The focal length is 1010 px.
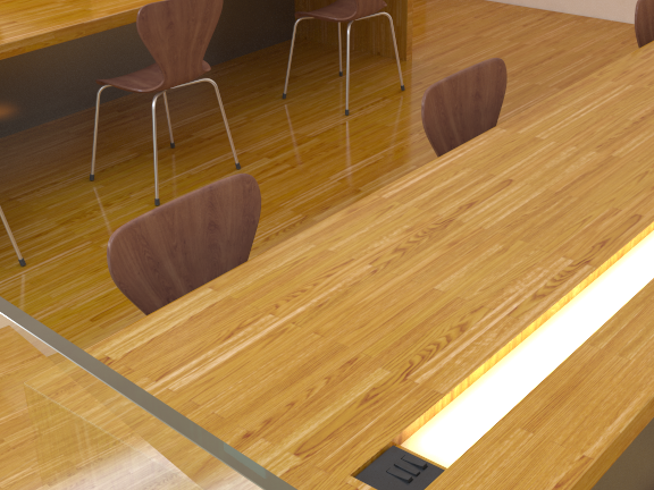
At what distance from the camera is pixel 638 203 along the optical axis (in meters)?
2.05

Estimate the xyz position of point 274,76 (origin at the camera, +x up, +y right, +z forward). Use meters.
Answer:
(0.80, -0.25, 4.81)

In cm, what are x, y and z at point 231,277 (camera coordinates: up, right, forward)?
(-6, -17, 181)

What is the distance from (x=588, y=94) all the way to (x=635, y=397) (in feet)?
4.47

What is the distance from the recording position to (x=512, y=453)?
136 cm

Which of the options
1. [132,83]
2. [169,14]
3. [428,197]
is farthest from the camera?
[132,83]

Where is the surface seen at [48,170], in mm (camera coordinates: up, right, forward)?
(283, -1060, 3823)

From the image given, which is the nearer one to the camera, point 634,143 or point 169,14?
point 634,143

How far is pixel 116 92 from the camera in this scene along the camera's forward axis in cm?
455

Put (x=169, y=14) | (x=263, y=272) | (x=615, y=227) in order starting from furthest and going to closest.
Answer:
(x=169, y=14) → (x=615, y=227) → (x=263, y=272)

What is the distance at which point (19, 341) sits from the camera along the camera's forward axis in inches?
54.0

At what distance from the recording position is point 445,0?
6.07 m

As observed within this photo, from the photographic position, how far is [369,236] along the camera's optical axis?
6.37ft

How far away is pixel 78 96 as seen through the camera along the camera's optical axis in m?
4.39

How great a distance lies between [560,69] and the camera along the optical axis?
4823mm

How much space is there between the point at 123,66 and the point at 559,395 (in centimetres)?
347

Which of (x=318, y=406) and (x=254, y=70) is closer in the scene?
(x=318, y=406)

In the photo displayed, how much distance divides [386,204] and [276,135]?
2.10 metres

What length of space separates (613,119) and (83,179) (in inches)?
80.4

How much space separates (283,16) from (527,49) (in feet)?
4.17

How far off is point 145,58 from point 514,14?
7.41 ft

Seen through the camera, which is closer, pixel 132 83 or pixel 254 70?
pixel 132 83

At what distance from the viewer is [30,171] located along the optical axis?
382 cm
